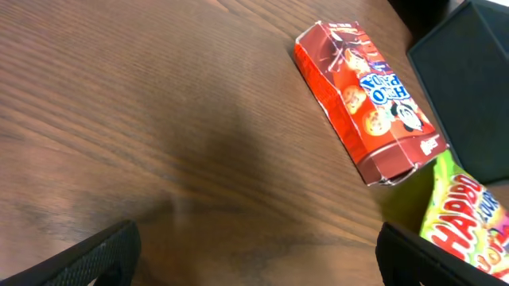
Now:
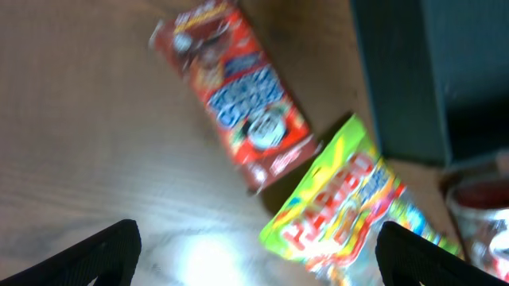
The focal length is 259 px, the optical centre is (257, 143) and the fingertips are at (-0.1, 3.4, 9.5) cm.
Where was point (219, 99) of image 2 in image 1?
[371, 80]
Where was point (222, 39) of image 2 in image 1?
[358, 47]
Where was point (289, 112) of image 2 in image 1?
[416, 111]
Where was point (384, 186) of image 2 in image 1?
[498, 208]
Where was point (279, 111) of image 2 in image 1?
[410, 107]
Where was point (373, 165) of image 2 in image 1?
[479, 185]
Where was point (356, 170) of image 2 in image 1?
[468, 185]
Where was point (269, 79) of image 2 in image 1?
[397, 83]
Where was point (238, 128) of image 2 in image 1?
[389, 106]
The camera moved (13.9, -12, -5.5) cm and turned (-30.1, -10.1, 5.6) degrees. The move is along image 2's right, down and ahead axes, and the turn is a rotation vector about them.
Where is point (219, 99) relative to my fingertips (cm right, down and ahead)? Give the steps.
Match in image 1: (371, 80)
Lens distortion: small
Without the rotation = (371, 80) rotated by (30.1, 10.1, -5.6) degrees = (473, -152)
Disparity in x = 473 - 219 = 254 px
Pixels from centre = 473 - 257 = 216 px
Depth = (focal length * move right - pixels from centre * move ahead) / disparity = (259 * 13.9 - 216 * (-5.5)) / 254 = (3600.1 - (-1188)) / 254 = 4788.1 / 254 = 18.9 cm
Right of the camera = (x - centre x) * depth / focal length = (219 - 257) * 18.9 / 259 = -2.8 cm
Down from the camera = (y - centre y) * depth / focal length = (99 - 143) * 18.9 / 259 = -3.2 cm
From the fingertips = (right, down, depth) - fingertips = (-2.8, -3.2, 18.9) - (-0.1, 3.4, 9.5) = (-2.7, -6.6, 9.4) cm
Between the fingers? no
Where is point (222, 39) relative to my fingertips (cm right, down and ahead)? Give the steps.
Match in image 1: (358, 47)
Lens distortion: small
Without the rotation = (358, 47) rotated by (30.1, 10.1, -5.6) degrees = (463, -225)
Disparity in y = -225 - 39 = -264 px
Pixels from centre = -225 - 143 = -368 px
Depth = (focal length * move down - pixels from centre * move ahead) / disparity = (259 * (-12) - (-368) * (-5.5)) / (-264) = (-3108 - 2024) / (-264) = -5132 / (-264) = 19.4 cm
Right of the camera = (x - centre x) * depth / focal length = (222 - 257) * 19.4 / 259 = -2.6 cm
Down from the camera = (y - centre y) * depth / focal length = (39 - 143) * 19.4 / 259 = -7.8 cm
From the fingertips = (right, down, depth) - fingertips = (-2.6, -7.8, 19.4) - (-0.1, 3.4, 9.5) = (-2.5, -11.2, 9.9) cm
Between the fingers? no
